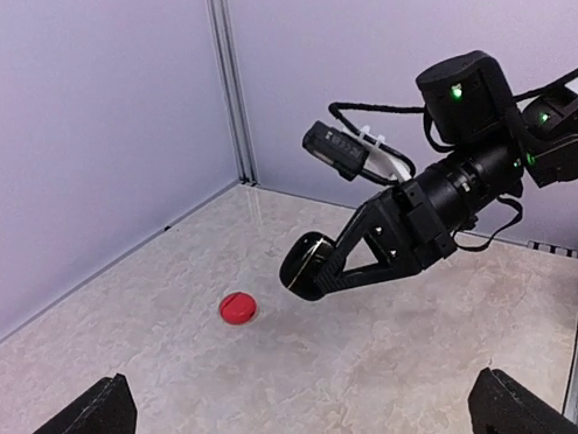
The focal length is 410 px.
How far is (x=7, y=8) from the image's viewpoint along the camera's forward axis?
464 millimetres

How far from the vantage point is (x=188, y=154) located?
832 millimetres

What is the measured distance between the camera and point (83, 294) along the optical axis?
625 mm

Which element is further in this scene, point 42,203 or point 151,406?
point 42,203

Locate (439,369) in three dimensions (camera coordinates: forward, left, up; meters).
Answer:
(0.417, -0.166, -0.170)

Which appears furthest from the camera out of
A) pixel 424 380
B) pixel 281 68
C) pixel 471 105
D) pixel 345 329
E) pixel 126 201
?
pixel 281 68

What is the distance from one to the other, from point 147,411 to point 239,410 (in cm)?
10.9

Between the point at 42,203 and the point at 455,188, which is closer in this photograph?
the point at 455,188

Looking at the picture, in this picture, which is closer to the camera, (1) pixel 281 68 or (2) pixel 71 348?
(2) pixel 71 348

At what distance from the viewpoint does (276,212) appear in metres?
0.776

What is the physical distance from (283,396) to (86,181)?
48.8 cm

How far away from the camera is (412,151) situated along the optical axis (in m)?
0.698

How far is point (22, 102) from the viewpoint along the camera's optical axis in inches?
20.86

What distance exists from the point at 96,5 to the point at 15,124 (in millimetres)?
243

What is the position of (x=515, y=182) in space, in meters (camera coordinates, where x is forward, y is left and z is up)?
(0.316, -0.193, 0.028)

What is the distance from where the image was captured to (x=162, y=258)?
694 mm

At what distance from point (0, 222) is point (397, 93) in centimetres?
68.9

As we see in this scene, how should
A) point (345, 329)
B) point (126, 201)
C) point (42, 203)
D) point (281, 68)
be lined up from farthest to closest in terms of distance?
1. point (281, 68)
2. point (126, 201)
3. point (42, 203)
4. point (345, 329)

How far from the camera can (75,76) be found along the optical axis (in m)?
0.592

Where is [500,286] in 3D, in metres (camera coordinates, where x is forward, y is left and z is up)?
(0.510, -0.288, -0.098)

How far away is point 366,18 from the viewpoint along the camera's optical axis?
63.1cm

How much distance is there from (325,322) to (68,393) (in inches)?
13.63

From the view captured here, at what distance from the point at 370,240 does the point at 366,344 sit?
0.201 m
